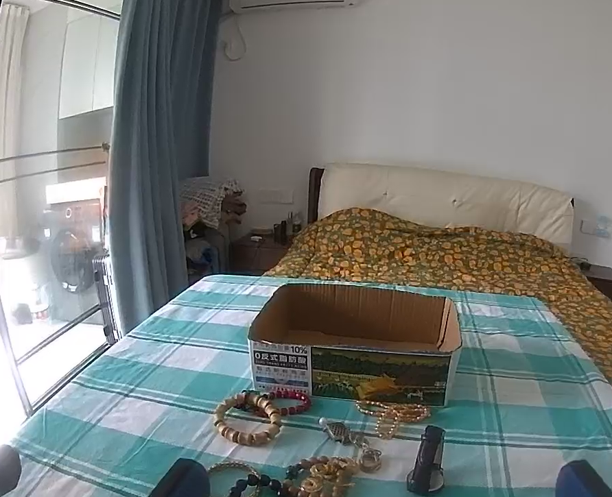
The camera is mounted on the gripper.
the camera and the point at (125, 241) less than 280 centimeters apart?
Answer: yes
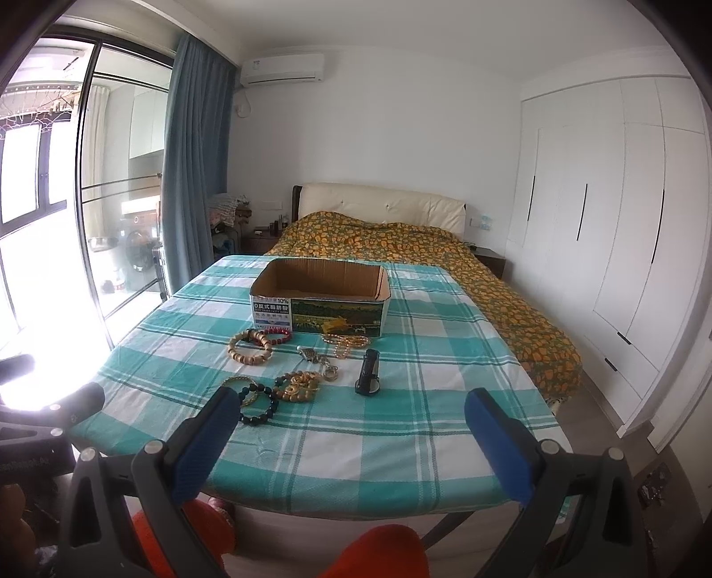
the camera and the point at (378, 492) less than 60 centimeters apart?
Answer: yes
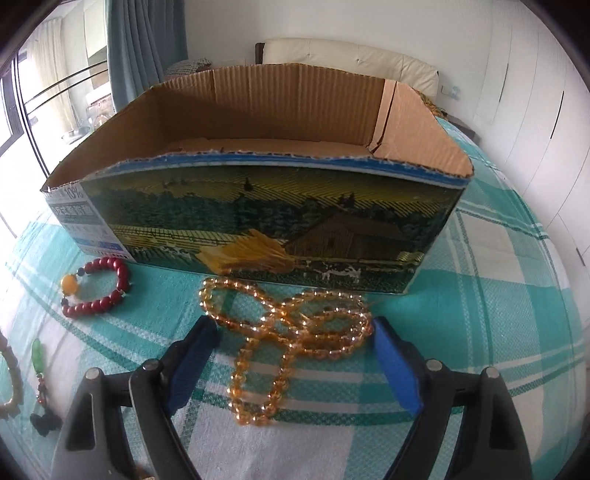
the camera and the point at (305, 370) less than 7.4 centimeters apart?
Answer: no
